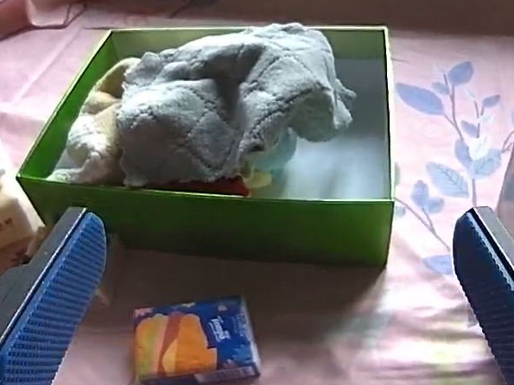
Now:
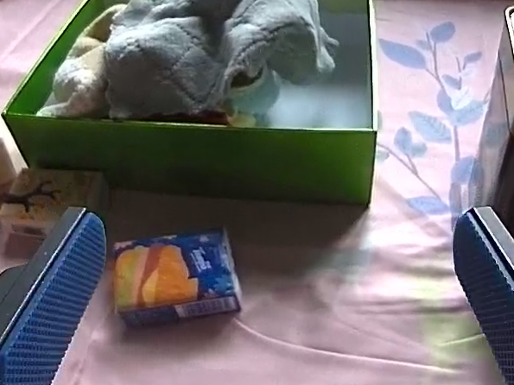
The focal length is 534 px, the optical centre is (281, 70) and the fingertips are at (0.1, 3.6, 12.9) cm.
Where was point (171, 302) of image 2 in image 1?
[191, 371]
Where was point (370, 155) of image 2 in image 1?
[387, 220]
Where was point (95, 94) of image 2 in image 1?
[109, 161]
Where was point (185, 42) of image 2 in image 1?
[199, 108]
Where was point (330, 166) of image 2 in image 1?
[347, 230]
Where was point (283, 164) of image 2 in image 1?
[300, 230]
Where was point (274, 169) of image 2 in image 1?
[291, 234]
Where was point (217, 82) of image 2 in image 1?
[232, 150]
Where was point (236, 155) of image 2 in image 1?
[253, 222]
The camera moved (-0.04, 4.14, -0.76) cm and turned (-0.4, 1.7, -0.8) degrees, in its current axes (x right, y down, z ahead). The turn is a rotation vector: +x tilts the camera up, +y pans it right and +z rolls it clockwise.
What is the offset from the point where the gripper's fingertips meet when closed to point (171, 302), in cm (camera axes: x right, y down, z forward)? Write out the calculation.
In image 1: (191, 371)
Lens distortion: too large to triangulate
Depth ≈ 28.1 cm
Right of the camera ≈ -6.3 cm
Down from the camera ≈ 13.3 cm
Offset = (right, down, depth) − fingertips = (-6.3, 13.3, 28.1) − (0.1, 3.6, 12.9) = (-6.4, 9.7, 15.2) cm
Is that point where the fingertips would close? no
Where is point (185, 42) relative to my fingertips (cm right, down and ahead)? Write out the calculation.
In image 1: (199, 108)
Lens distortion: small
With the camera's turn undone = (199, 108) rotated by (0.4, -1.7, 0.8) degrees = (182, 103)
Shift in y = 103 − 42 = 61 px
Pixels from centre = 103 − 70 = 33 px
Depth = (focal length × move down − pixels from centre × move ahead) / shift = (534 × 4.14 − 33 × (-0.76)) / 61 = (2210.76 − (-25.08)) / 61 = 2235.84 / 61 = 36.7 cm
Right of the camera = (x − centre x) × depth / focal length = (185 − 281) × 36.7 / 534 = -6.6 cm
Down from the camera = (y − centre y) × depth / focal length = (42 − 70) × 36.7 / 534 = -1.9 cm
Offset = (right, down, depth) − fingertips = (-6.6, -1.9, 36.7) − (0.1, 3.6, 12.9) = (-6.7, -5.5, 23.8) cm
Is that point where the fingertips would close? no
